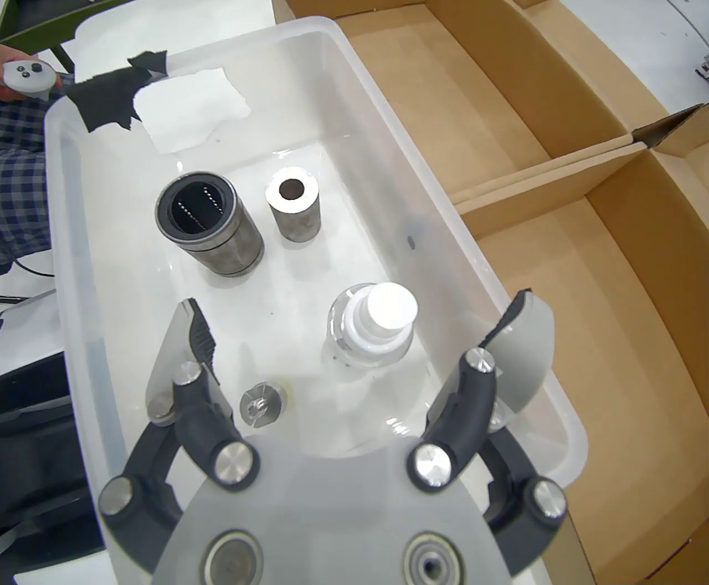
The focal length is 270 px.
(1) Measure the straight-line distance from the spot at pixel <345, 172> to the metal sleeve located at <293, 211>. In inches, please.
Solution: 3.4 in
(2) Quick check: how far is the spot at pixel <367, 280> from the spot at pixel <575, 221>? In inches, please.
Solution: 8.3 in
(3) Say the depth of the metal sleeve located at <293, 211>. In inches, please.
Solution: 7.3 in
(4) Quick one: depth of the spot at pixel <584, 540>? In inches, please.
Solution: 6.6 in
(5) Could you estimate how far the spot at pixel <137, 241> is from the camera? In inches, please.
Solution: 8.9 in
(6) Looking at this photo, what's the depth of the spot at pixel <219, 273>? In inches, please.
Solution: 8.3 in
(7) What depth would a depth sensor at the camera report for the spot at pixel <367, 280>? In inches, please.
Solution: 8.8 in
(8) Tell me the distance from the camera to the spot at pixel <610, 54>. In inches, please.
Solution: 13.0 in
